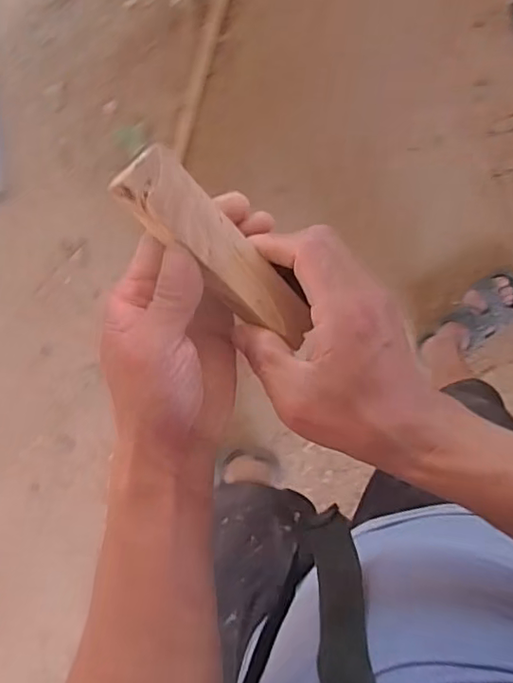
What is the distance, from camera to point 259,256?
31.2cm

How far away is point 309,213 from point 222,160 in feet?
0.796

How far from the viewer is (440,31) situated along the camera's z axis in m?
1.208

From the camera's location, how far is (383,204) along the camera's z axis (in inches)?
51.87

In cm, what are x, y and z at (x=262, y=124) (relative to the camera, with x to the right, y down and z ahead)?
(1.5, -51.6, 126.8)

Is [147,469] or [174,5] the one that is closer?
[147,469]

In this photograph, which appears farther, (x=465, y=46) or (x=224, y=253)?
(x=465, y=46)

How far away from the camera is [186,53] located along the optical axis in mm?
1204

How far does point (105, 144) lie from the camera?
1250 mm

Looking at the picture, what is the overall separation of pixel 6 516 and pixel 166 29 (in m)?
1.233

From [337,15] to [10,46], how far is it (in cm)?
76.6

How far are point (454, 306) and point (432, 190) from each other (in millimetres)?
272

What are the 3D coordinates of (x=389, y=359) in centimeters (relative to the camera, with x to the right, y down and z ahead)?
(6.8, 0.8, 29.1)

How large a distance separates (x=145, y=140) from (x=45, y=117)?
25.0cm

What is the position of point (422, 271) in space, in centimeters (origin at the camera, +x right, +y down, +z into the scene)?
(39.5, -17.0, 133.8)

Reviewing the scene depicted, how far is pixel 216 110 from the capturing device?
48.45 inches

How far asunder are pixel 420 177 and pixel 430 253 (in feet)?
0.594

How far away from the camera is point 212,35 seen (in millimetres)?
1189

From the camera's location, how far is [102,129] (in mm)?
1248

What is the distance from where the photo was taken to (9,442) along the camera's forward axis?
1.319 m

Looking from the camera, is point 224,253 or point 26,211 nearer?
point 224,253
